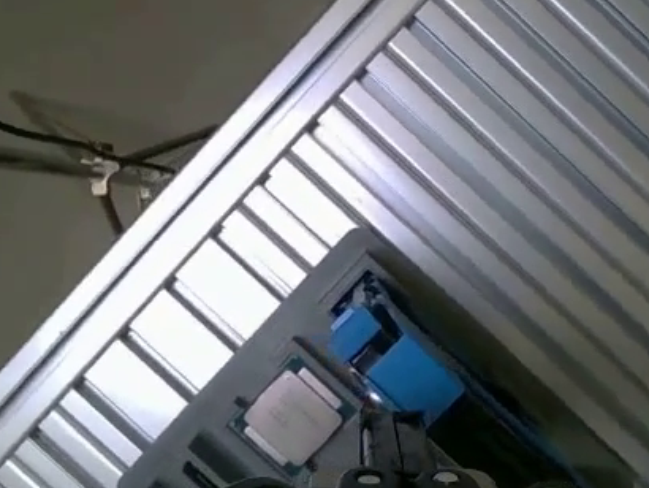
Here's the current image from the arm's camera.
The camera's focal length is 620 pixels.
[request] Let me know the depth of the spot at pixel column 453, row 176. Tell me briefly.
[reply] In camera coordinates, the spot at pixel column 453, row 176 has a depth of 34.5 cm.
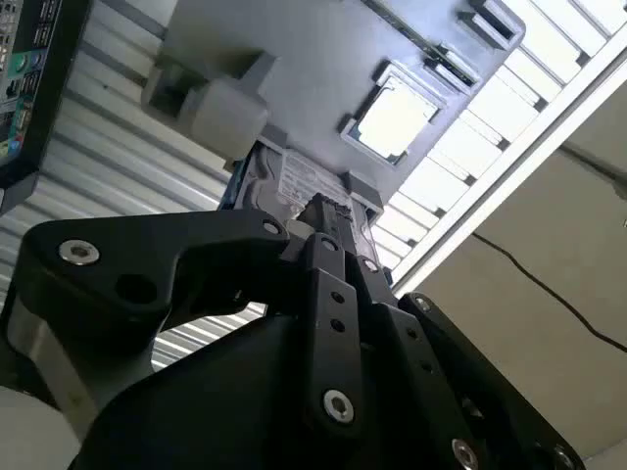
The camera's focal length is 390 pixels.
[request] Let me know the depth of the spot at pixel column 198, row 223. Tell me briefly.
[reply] In camera coordinates, the spot at pixel column 198, row 223 has a depth of 9.3 cm.
